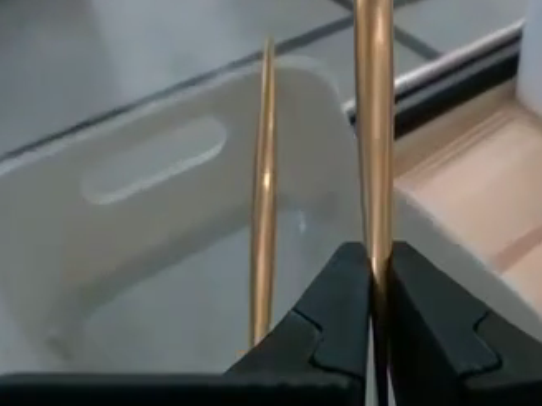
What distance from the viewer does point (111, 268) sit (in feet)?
0.765

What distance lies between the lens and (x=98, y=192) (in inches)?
8.41

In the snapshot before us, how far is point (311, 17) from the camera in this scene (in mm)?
2114

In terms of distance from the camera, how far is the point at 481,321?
69 mm

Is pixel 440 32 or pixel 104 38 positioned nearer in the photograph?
pixel 440 32

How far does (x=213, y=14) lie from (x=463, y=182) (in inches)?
82.80

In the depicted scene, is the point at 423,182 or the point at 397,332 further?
the point at 423,182

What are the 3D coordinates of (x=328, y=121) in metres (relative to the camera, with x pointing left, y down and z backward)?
(-0.024, -0.034, -0.218)

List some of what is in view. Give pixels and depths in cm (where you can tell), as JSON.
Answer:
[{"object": "gold utensil", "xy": [372, 58]}, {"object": "white bin", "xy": [32, 246], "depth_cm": 20.0}]

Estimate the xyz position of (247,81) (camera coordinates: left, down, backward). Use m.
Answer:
(0.009, -0.048, -0.212)

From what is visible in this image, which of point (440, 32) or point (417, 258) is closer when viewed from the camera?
point (417, 258)

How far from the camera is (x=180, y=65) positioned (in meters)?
1.955

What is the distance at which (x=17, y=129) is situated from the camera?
177.9 cm

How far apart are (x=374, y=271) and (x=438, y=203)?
0.182 m

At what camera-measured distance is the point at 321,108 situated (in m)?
0.215

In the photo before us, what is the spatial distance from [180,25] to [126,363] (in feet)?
6.912

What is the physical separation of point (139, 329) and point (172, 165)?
6.8cm

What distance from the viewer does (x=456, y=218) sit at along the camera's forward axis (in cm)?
25.2
